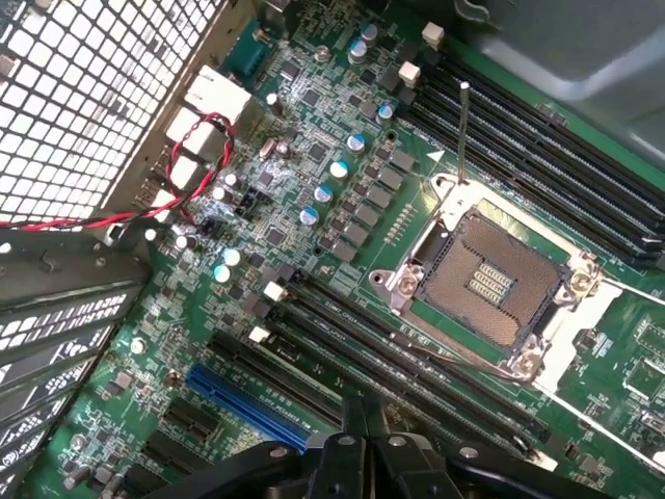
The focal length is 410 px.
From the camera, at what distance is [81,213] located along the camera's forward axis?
160 mm

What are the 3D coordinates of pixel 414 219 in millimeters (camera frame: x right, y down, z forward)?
(41, -17, 203)

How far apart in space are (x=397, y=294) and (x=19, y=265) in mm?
153

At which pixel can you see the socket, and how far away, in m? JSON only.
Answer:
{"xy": [493, 286], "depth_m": 0.202}

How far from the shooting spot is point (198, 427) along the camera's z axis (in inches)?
7.80

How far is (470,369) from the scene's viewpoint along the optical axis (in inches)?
8.02

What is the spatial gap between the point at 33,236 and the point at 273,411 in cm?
13.1

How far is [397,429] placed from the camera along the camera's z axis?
0.203m

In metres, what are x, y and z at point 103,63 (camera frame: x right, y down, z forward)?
(-0.071, -0.059, 0.125)

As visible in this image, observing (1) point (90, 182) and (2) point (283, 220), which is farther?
(2) point (283, 220)

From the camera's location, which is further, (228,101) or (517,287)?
(517,287)

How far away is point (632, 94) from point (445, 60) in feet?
0.262

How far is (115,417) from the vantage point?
208 mm

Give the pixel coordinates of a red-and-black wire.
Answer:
(125, 214)

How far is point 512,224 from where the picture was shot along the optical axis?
20.2cm

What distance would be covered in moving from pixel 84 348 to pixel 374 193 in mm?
154

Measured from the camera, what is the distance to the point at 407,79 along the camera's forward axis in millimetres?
183

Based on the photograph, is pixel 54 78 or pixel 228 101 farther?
pixel 228 101

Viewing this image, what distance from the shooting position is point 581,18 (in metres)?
0.152
